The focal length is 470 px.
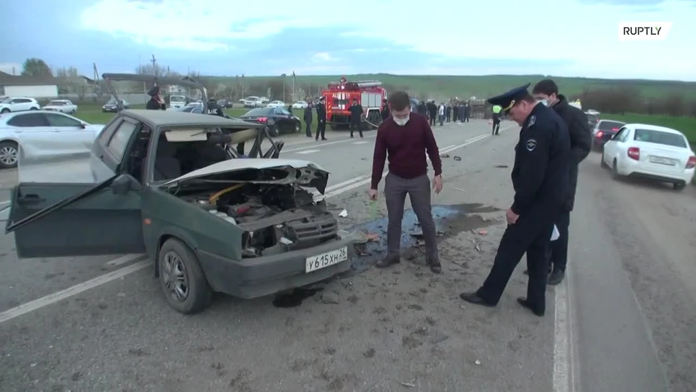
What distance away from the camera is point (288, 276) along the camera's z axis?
3.75m

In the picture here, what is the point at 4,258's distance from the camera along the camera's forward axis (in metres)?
5.12

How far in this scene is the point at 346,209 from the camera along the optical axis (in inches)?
297

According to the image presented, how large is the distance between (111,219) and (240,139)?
1.60 m

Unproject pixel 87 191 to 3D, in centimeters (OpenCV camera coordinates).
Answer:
(-224, -4, 406)

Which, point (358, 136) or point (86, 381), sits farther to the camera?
point (358, 136)

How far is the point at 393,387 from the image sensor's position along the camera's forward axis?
3.02m

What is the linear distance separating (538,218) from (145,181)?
3.40 m

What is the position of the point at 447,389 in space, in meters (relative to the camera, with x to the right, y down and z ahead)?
(0.64, 1.24, 3.02)

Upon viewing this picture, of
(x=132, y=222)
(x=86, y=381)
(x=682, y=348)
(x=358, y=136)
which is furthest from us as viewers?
(x=358, y=136)

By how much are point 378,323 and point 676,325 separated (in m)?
2.51

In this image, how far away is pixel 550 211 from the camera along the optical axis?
153 inches

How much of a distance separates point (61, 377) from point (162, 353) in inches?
24.3

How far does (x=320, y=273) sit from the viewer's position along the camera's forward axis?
400 centimetres

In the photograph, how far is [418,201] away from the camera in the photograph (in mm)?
4867

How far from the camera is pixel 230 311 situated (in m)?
4.00

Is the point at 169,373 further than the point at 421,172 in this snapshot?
No

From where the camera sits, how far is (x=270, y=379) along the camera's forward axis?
3.07m

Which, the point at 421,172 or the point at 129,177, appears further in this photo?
the point at 421,172

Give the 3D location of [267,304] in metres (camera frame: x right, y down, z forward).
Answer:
(-0.71, 0.95, 4.17)

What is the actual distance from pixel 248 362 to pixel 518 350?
6.46ft

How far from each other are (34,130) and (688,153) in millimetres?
15488

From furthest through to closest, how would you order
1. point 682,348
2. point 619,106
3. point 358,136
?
point 619,106
point 358,136
point 682,348
